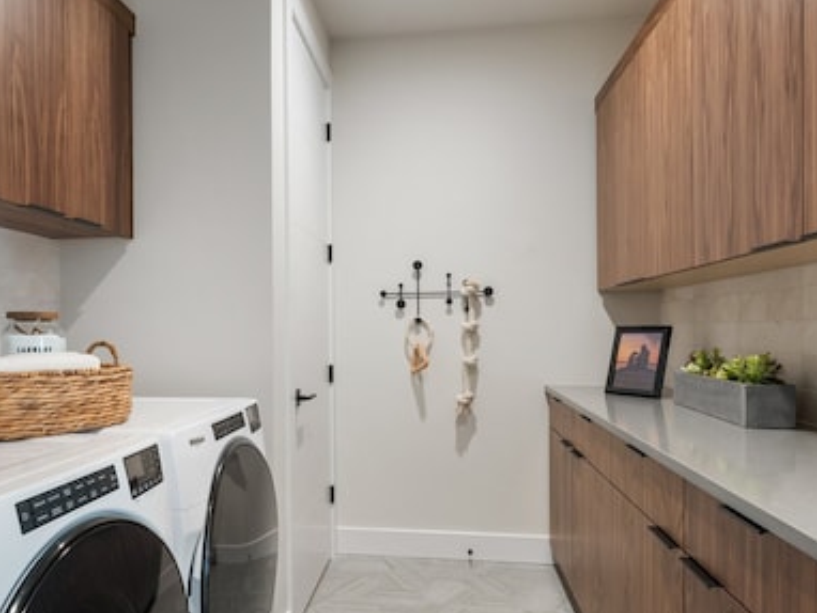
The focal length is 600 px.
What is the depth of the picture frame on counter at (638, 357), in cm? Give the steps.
Endpoints: (643, 325), (632, 396)
Actual size ≈ 31.3 cm
Size in the image = √((643 − 632)² + (396 − 325)²) = 72 px
Distance = focal length × actual size ÷ size in the image = 600 × 31.3 ÷ 72 = 260.8 cm
